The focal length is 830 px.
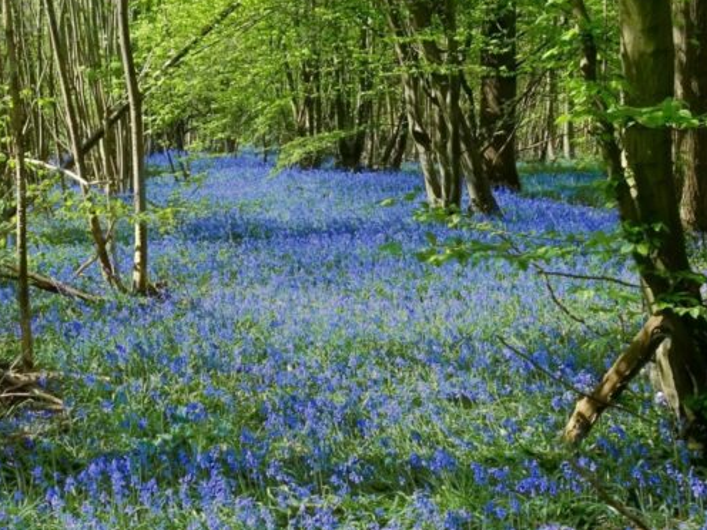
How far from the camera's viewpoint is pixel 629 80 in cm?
369

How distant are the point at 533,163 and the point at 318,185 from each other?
12.2 m

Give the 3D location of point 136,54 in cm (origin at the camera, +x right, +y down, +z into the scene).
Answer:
(-324, -314, 1216)

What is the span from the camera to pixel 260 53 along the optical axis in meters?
16.1

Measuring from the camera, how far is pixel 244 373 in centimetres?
539

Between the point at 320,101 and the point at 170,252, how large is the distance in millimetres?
15410

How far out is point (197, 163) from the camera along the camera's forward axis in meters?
30.4

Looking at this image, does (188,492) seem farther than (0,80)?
No

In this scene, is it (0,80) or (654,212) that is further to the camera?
(0,80)

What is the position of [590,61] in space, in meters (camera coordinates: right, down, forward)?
(1.04, -0.89, 3.76)

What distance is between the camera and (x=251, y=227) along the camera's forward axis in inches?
494

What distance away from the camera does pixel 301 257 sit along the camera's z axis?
980 centimetres

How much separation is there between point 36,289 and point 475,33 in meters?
6.75

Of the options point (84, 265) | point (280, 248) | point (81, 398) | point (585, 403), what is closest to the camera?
point (585, 403)

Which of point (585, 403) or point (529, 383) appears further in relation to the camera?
point (529, 383)

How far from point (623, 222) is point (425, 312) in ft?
11.2

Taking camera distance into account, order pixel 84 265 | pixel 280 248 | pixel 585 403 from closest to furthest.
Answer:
pixel 585 403 < pixel 84 265 < pixel 280 248

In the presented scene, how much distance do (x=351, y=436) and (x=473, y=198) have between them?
888 centimetres

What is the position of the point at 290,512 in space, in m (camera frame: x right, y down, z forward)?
(-0.27, 1.04, 3.47)

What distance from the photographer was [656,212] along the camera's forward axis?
3718 mm

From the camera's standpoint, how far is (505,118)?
1365cm

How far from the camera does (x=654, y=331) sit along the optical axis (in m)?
3.79

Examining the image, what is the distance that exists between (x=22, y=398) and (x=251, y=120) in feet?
83.6
